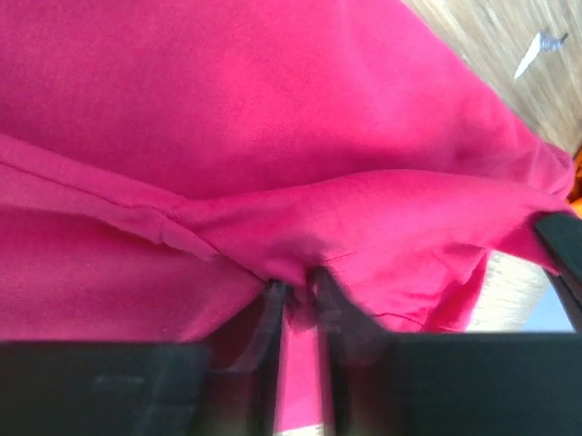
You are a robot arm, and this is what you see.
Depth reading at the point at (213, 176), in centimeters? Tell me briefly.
The point at (213, 176) sits about 12.8 centimetres away.
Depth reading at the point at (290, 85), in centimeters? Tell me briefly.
The point at (290, 85) sits about 12.8 centimetres away.
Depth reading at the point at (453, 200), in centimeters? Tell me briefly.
The point at (453, 200) sits about 15.9 centimetres away.
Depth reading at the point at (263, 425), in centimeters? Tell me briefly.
The point at (263, 425) sits about 7.4 centimetres away.
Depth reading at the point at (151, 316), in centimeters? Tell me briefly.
The point at (151, 316) sits about 12.9 centimetres away.
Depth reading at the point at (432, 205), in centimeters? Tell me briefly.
The point at (432, 205) sits about 15.5 centimetres away.
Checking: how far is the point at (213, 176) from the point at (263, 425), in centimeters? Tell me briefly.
It's about 7.5 centimetres.
